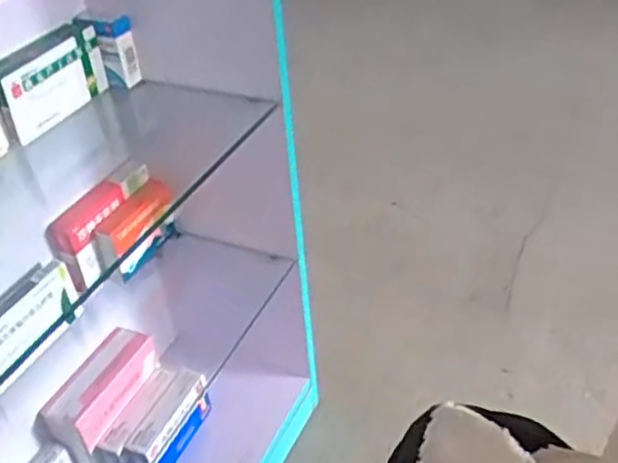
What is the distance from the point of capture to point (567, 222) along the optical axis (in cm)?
108.8

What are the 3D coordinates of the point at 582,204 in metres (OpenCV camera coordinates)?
(0.408, -0.041, 1.032)

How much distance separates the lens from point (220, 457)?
1.004 m

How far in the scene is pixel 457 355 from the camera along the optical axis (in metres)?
1.241

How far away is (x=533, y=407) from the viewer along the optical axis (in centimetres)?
123.4

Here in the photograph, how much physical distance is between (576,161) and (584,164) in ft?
0.038

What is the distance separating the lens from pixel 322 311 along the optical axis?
123.4 centimetres

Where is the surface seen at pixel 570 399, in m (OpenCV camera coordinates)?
(0.464, 0.299, 1.221)

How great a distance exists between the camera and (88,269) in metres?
0.898

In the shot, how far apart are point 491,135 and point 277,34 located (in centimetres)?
32.1

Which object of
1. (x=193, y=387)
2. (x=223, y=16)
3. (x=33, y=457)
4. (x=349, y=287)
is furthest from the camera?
(x=349, y=287)

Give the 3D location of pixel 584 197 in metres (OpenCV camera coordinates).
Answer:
(0.407, -0.050, 1.019)

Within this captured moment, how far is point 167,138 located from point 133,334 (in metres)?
0.288

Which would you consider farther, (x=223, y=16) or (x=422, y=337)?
(x=422, y=337)

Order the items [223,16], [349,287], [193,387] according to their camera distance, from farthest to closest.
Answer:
[349,287] > [193,387] > [223,16]

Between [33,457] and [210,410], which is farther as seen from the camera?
[210,410]

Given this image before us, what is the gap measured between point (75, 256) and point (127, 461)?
0.278 m

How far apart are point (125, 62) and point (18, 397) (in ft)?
1.404

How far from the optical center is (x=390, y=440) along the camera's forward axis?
1260 mm

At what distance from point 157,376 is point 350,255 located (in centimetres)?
38.1

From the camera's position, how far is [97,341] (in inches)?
36.87

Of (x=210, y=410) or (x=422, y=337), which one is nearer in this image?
(x=210, y=410)

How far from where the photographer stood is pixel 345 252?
1.197m
